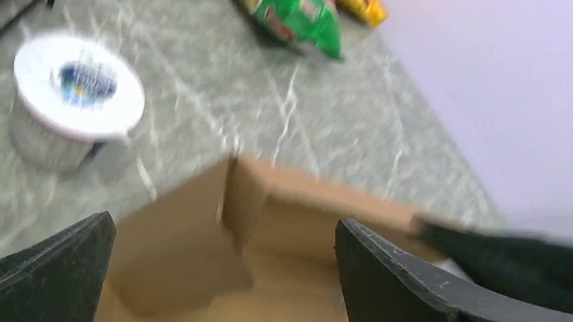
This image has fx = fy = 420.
Operator: What width must the gripper clear to close on the yogurt cup? (in cm) Return JSON.
Robot: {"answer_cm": 6.8}
